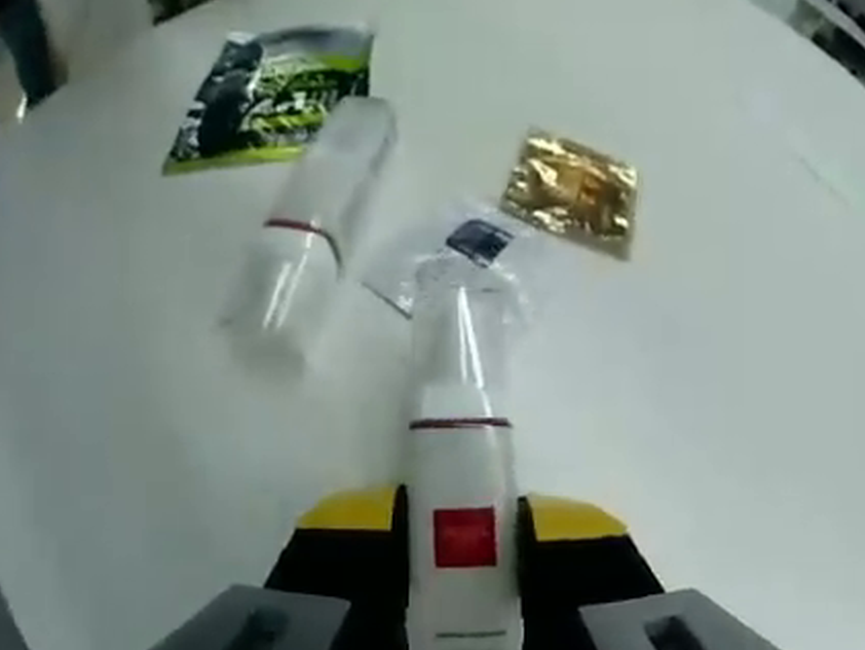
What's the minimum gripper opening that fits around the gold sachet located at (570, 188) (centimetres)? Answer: About 6.5 cm, judging by the image.
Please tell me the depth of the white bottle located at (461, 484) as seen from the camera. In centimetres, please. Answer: Maybe 10.2 cm.
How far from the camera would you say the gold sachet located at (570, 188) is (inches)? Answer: Depth: 8.1 in.
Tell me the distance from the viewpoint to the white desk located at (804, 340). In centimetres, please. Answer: Estimated at 17.9 cm.
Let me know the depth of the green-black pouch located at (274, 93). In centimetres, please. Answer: Somewhere near 22.5 cm.
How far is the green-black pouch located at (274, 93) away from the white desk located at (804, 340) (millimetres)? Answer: Around 333 mm, point to point.
